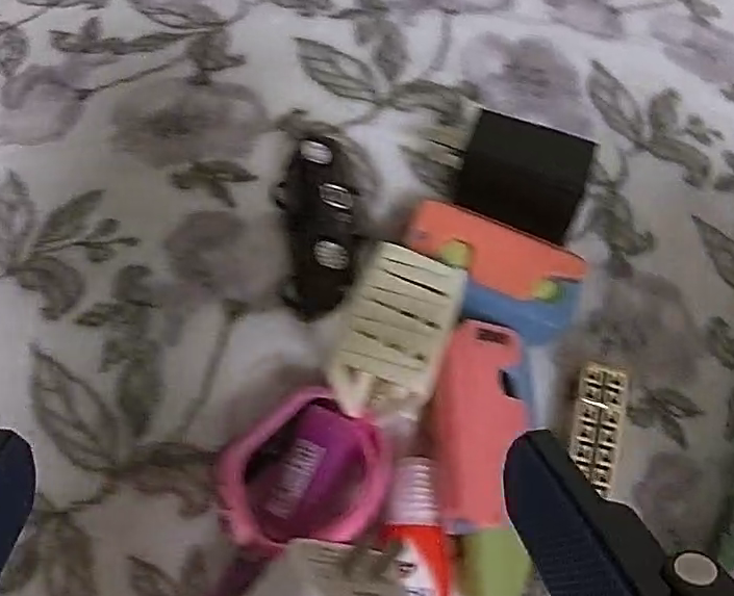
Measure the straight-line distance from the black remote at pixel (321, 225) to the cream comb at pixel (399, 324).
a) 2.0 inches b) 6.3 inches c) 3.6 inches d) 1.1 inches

a

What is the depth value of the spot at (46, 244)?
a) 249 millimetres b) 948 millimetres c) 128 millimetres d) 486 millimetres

a

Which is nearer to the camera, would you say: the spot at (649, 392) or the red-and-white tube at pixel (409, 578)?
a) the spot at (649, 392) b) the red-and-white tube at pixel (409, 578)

b

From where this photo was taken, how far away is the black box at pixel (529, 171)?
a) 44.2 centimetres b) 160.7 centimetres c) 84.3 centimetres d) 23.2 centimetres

d

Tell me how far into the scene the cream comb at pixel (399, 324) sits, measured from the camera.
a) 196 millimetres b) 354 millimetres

a

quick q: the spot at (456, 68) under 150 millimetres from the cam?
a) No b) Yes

a

